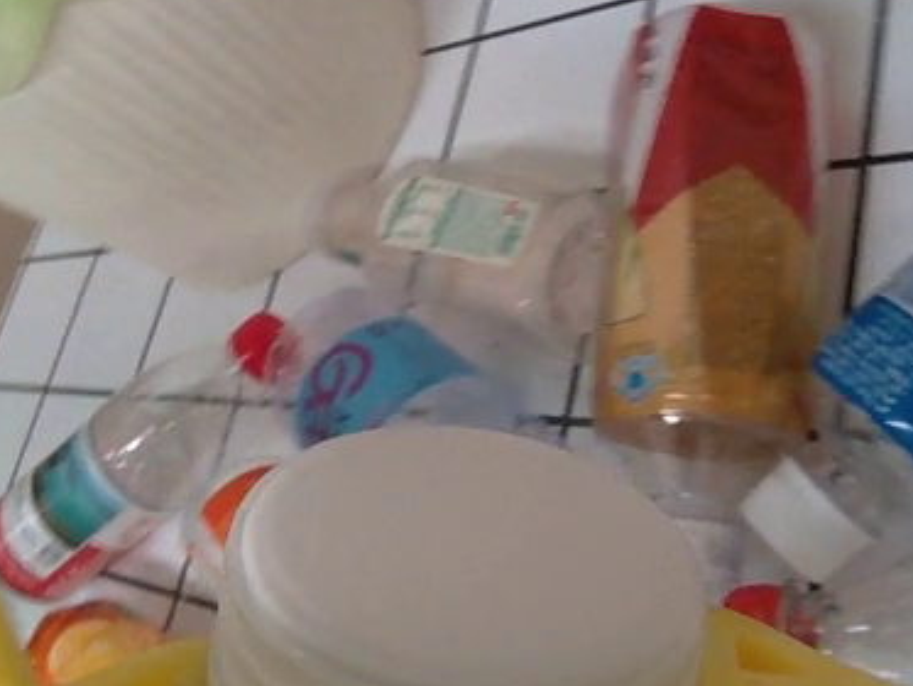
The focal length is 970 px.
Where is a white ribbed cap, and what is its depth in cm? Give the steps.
Pixel: (461, 628)
Edges: (214, 650), (690, 685)
Size in pixels = sqrt((690 - 214)**2 + (685 - 650)**2) = 477 px
Actual size ~ 3.5 cm
Depth = focal length * actual size / size in pixels = 970 * 3.5 / 477 = 7.1 cm
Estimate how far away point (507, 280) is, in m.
0.35
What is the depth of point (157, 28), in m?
0.39
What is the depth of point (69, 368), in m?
0.62
